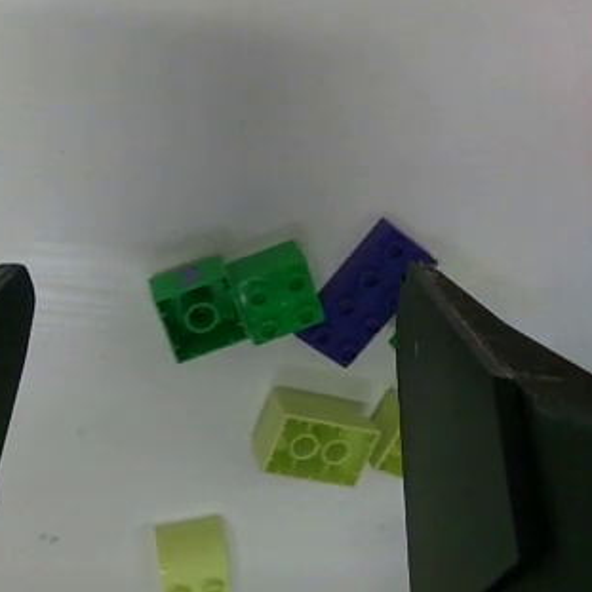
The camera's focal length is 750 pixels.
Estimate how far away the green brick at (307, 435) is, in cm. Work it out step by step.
Physical span ≈ 5.4 cm
Endpoints: (255, 425), (372, 449)
Span in the image = sqrt((372 - 255)^2 + (449 - 425)^2) = 119 px
Distance from the camera = focal length * physical span / span in the image = 750 * 5.4 / 119 = 34.0 cm
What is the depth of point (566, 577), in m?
0.07
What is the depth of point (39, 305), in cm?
30.5
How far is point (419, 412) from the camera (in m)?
0.12
